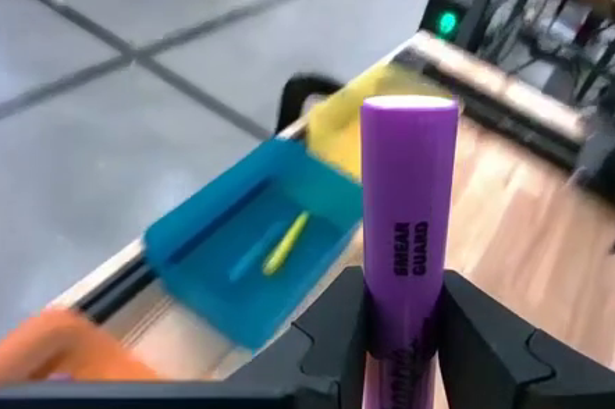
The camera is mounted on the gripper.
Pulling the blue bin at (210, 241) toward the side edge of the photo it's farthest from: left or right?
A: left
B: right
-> B
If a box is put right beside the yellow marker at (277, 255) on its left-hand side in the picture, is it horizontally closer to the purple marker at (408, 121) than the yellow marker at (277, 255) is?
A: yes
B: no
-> B
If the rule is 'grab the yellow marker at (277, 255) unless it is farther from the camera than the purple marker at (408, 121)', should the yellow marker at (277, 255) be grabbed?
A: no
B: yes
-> A
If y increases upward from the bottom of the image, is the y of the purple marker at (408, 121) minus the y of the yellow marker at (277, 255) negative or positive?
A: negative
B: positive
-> B
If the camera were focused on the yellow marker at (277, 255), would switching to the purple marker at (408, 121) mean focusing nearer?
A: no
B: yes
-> B
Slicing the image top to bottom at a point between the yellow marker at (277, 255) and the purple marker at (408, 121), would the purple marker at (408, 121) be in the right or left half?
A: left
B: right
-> B
